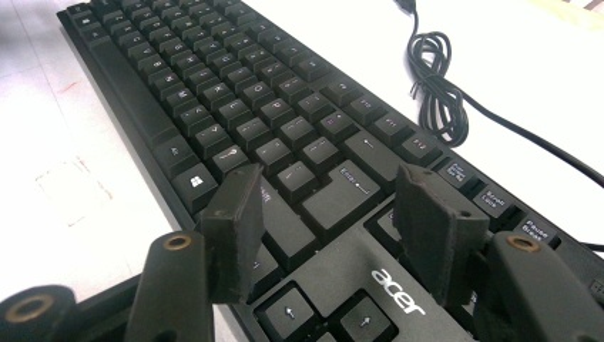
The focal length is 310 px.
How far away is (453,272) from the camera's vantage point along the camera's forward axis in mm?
73

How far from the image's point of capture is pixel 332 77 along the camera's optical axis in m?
0.19

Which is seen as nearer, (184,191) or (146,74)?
(184,191)

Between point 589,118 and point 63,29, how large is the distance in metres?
0.41

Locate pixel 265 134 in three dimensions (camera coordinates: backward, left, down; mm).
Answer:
(-161, 19, -19)

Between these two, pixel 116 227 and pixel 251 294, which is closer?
pixel 251 294

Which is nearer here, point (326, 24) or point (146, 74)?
point (146, 74)

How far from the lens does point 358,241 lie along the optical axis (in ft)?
0.42

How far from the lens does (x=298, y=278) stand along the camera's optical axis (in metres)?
0.12

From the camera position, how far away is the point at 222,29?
0.726 feet

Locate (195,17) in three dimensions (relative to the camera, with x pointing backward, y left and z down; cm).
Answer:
(-23.5, 8.1, -11.7)

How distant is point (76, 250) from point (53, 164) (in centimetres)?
6.2

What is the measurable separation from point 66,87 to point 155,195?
12.5 cm

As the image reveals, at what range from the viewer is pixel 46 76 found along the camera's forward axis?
222 mm

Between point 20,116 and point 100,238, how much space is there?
4.67 inches

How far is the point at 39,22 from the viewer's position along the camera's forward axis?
26.6cm

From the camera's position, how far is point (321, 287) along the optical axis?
0.390ft
